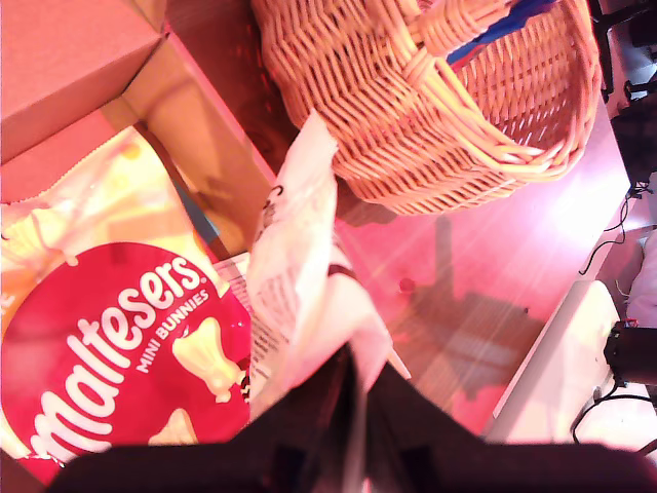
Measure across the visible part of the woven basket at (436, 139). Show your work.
Real span ≈ 18.2 cm
Opposite edges: (286, 107), (595, 107)
Span in pixels = 595 − 286 = 309 px
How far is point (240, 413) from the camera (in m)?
0.232
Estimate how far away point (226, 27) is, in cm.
26.5
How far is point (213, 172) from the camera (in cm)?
22.4
